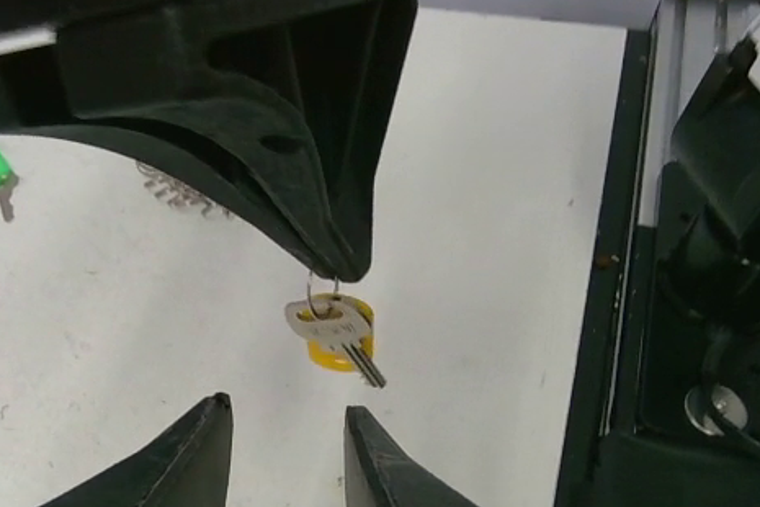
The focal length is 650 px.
Operator: gripper to the key near <339, 327>: go left or go right? Tell me briefly.
Robot: Confirmed: right.
